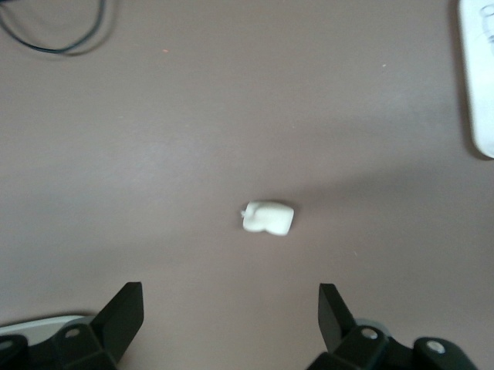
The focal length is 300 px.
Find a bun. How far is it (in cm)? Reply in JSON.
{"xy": [268, 219], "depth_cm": 39.5}
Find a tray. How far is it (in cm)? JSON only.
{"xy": [478, 85], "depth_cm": 36.4}
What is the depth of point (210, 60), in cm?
38.0
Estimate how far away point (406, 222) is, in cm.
39.6
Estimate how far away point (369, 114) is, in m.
0.379
